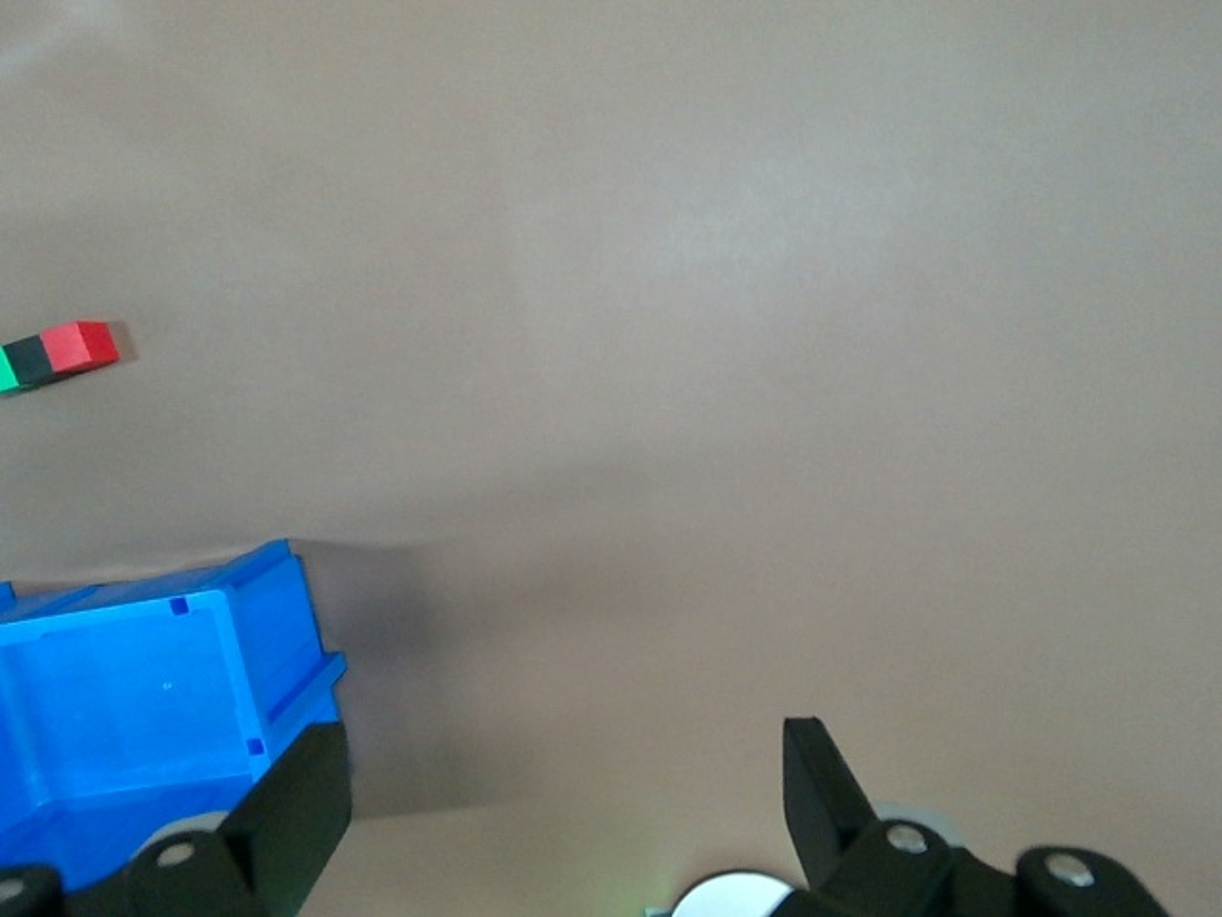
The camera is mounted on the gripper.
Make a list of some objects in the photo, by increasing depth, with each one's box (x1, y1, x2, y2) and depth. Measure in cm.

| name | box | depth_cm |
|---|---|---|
| red block | [40, 321, 120, 374] | 62.4 |
| black block | [4, 336, 59, 388] | 62.6 |
| blue plastic bin | [0, 541, 346, 890] | 70.7 |

